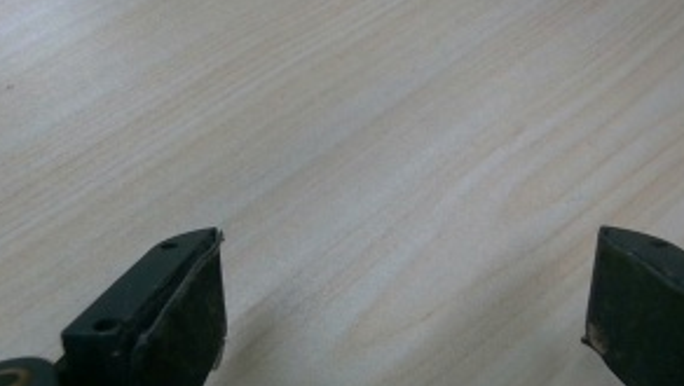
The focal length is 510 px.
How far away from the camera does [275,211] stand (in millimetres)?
129

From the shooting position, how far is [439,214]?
127 mm

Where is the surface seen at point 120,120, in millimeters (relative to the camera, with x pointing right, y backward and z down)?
(-61, -145, -20)

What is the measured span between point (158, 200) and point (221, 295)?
0.049 metres

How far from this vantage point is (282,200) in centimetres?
13.1

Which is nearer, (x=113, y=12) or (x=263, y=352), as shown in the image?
(x=263, y=352)

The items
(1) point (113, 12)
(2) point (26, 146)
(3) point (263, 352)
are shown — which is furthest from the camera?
(1) point (113, 12)

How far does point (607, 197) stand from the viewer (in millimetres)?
128

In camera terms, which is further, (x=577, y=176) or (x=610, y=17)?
(x=610, y=17)

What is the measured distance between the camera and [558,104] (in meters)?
0.142

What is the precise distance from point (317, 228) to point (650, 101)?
10.1 cm

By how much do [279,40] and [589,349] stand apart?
0.393 feet

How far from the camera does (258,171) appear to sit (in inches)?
5.33

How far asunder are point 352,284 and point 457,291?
0.082 ft

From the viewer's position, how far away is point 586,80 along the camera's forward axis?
0.478 feet

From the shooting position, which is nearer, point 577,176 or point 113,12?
point 577,176

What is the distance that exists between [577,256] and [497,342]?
0.099ft

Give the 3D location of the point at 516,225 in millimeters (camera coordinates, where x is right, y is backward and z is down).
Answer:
(44, -125, 8)

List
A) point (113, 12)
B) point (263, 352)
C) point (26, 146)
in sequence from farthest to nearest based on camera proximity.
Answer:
point (113, 12)
point (26, 146)
point (263, 352)

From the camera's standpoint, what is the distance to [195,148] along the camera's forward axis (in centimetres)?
14.0

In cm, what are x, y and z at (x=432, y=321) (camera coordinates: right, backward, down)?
(2.1, -11.4, 3.0)

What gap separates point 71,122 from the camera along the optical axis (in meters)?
0.145

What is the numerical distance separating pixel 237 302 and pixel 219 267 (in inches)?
1.14
